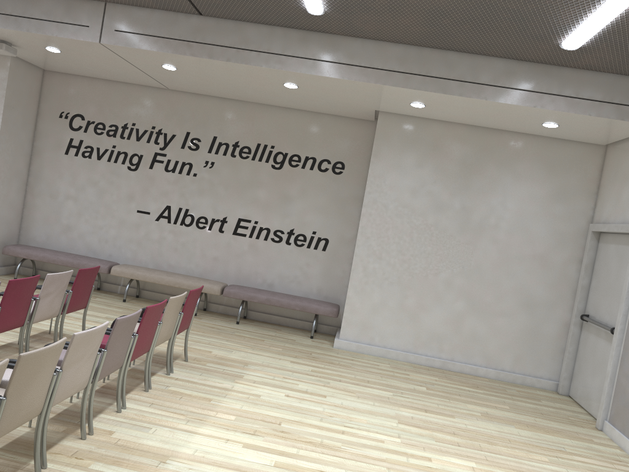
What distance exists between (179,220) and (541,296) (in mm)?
5748

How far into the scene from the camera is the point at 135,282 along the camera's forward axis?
30.2 ft

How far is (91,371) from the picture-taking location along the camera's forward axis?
3.90 metres

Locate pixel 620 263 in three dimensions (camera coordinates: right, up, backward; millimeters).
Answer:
(3760, -337, -6688)

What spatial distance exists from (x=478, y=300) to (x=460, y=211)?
129 cm

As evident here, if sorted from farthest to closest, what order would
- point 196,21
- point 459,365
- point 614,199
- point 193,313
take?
point 459,365
point 614,199
point 196,21
point 193,313

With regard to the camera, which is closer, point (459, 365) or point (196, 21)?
point (196, 21)

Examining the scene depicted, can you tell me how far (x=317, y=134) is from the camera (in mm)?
8823

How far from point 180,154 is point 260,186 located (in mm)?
1442

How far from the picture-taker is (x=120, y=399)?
4502 millimetres

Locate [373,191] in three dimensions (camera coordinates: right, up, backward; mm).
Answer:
(861, 654, -7914)

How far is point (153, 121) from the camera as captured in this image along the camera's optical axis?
29.8ft

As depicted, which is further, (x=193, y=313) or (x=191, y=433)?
(x=193, y=313)

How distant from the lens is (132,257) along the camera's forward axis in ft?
30.2

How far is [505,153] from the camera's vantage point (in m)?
7.71

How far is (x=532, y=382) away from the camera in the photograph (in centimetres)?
770

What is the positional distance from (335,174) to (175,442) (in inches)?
217

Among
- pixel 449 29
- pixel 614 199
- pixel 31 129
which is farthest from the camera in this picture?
pixel 31 129

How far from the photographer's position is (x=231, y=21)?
6506mm

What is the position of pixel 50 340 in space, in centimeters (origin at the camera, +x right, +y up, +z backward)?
(-293, -116, -606)

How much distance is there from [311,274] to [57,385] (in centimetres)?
567

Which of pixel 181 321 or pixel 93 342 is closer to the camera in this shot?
pixel 93 342

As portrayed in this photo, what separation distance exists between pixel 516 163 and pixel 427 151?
1.26 m
